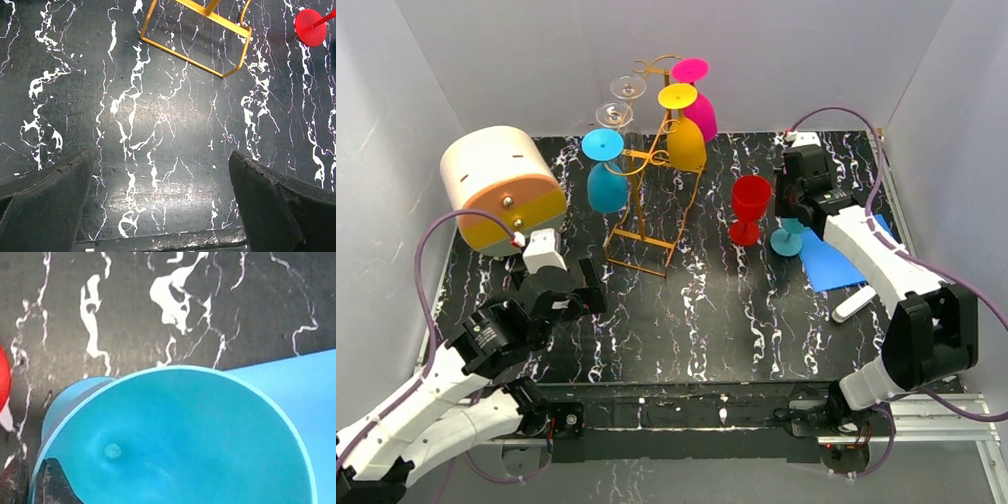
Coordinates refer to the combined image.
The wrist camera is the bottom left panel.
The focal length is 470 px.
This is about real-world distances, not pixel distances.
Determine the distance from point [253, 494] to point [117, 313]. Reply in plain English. In the real scene, point [253, 494] and point [117, 313] are separated by 179 millimeters, point to point.
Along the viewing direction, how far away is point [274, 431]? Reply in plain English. Point [274, 431] appears at a camera distance of 151 millimeters.
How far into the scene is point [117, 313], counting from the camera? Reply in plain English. The range from the camera to point [117, 313] is 310 millimeters.
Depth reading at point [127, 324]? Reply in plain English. The distance from the camera to point [127, 324] is 311 millimeters.
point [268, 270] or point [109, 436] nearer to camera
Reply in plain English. Comparing how far point [268, 270] and point [109, 436] are from the camera, the nearer is point [109, 436].
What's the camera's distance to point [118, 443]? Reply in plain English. The camera is separated from point [118, 443] by 190 millimeters.
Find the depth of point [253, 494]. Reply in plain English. The scene depth at point [253, 494] is 161 millimeters.
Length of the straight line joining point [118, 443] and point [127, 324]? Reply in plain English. The distance of point [118, 443] from point [127, 324] is about 135 millimeters.
